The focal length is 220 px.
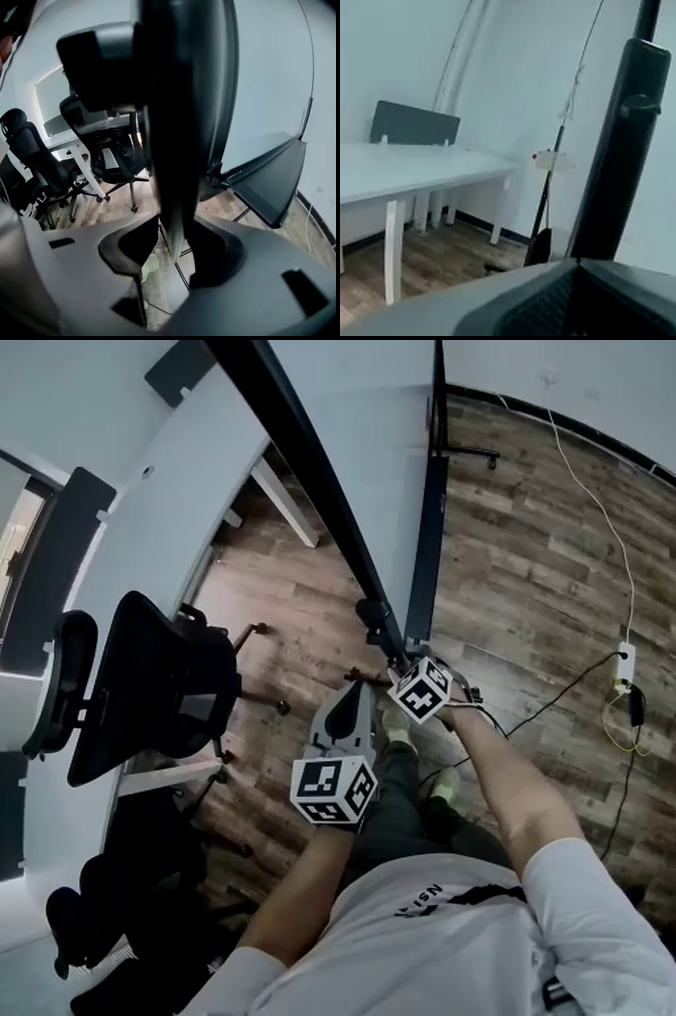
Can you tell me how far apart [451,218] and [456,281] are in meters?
0.839

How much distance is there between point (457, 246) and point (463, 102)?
1.241m

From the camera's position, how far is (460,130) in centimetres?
221.1

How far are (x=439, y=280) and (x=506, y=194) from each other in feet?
2.922

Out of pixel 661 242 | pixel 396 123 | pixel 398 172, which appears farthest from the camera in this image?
pixel 661 242

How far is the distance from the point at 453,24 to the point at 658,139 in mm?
1972

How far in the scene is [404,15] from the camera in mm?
1282

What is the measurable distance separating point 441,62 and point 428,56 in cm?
15.1

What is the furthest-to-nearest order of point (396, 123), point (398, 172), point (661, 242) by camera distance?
point (661, 242) → point (396, 123) → point (398, 172)

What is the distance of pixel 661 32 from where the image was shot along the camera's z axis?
144.2cm

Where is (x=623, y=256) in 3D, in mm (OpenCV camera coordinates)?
(1002, 839, 1778)

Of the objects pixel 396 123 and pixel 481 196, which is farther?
pixel 481 196

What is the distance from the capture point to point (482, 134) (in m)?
2.138

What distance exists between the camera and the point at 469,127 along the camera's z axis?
2.178 m

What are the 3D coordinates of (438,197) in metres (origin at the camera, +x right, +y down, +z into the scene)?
(-0.634, 0.269, 2.085)

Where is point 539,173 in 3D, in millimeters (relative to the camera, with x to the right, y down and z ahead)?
(273, 55, 1993)

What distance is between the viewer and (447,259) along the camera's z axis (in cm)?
168.6

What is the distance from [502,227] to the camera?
2.190 m

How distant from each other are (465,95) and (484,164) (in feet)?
2.551

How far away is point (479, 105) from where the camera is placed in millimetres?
2119

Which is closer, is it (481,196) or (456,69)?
(456,69)

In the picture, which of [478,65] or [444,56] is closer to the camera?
[444,56]

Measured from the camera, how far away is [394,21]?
1249 mm
